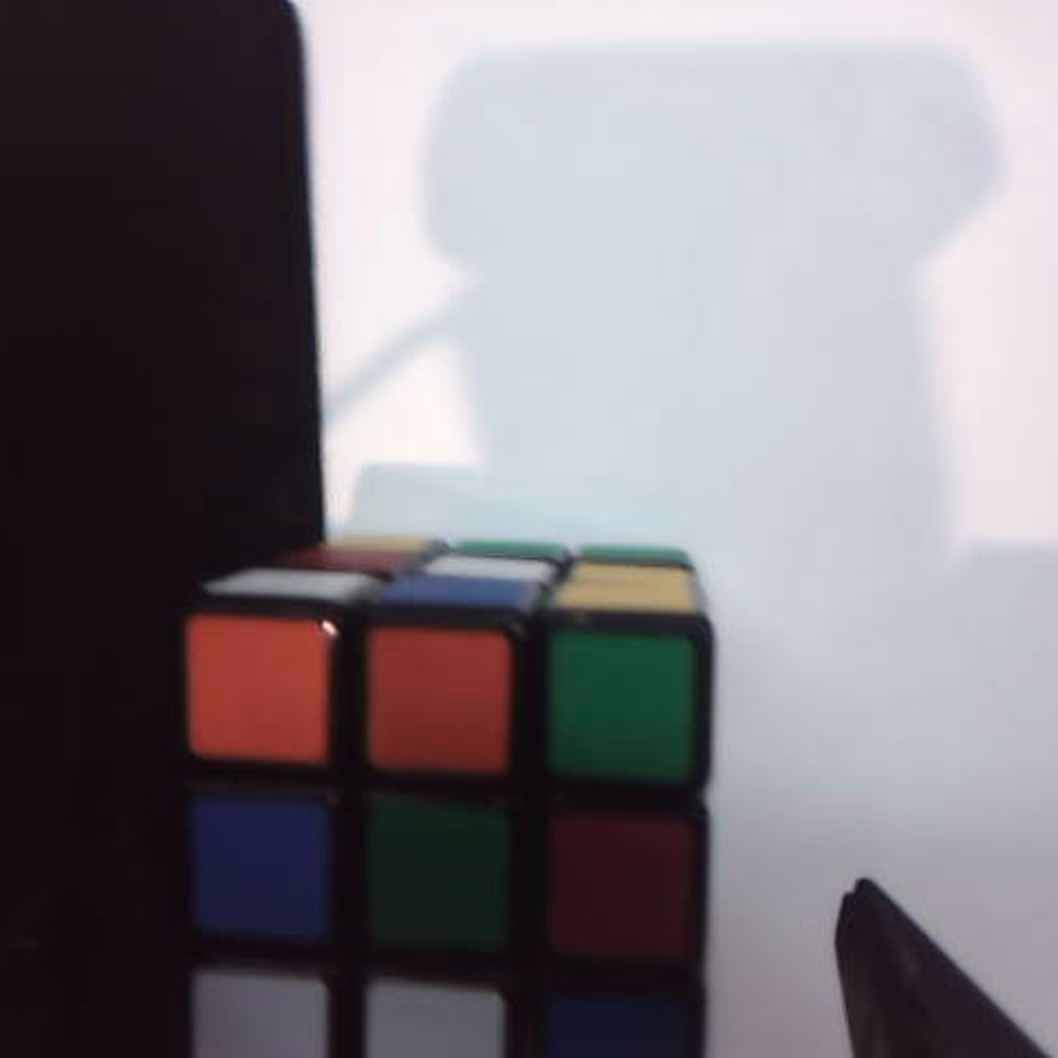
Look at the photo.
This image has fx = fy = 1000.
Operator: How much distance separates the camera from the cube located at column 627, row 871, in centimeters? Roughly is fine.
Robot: approx. 10 cm
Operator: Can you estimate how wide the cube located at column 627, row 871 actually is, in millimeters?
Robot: approx. 16 mm
